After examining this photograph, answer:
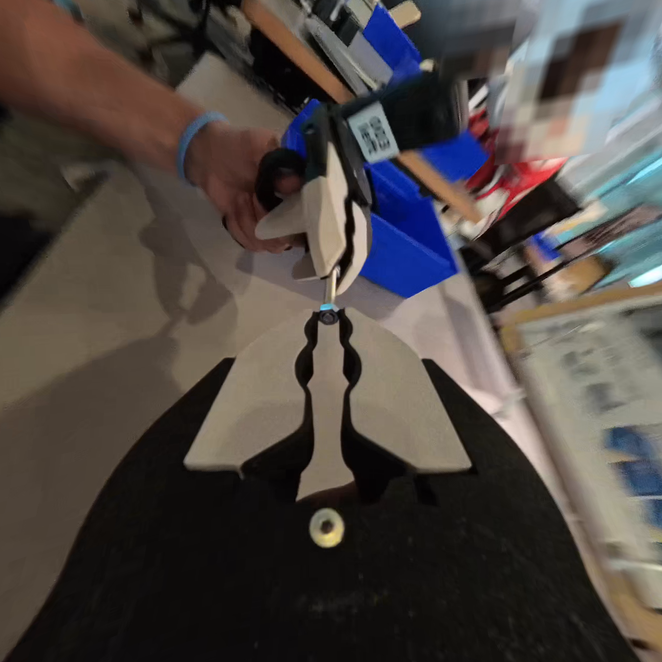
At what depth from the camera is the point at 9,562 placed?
139 millimetres

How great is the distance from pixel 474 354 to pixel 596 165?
6575 millimetres

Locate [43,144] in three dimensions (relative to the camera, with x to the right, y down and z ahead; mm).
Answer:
(-1027, -665, 1009)

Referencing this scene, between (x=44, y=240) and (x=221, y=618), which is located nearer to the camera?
(x=221, y=618)

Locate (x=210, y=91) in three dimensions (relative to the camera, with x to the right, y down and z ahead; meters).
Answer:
(-0.192, -0.380, 0.450)

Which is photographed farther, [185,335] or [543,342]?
[543,342]

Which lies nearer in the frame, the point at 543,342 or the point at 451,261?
the point at 543,342

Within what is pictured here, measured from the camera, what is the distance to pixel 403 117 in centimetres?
20.5

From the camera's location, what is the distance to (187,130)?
0.239 meters

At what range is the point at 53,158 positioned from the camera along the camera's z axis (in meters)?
1.011

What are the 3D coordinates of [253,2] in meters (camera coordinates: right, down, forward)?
(-0.132, -0.560, 0.485)

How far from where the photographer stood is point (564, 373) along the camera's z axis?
1.096 ft

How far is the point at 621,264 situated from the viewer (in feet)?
15.597

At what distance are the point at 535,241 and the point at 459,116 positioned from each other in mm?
3180

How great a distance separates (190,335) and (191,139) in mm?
167

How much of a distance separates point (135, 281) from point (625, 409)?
1.615 ft

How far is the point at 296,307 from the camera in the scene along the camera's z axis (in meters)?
0.342

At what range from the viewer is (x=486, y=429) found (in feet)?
0.235

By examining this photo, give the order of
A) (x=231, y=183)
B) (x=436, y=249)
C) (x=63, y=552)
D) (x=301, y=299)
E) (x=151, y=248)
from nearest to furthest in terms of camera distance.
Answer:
(x=63, y=552)
(x=231, y=183)
(x=151, y=248)
(x=301, y=299)
(x=436, y=249)

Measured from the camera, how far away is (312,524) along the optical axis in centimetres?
5.0

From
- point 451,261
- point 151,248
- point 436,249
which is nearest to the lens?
point 151,248

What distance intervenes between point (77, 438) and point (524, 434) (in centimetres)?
65.9

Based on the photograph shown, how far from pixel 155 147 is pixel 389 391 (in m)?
0.302
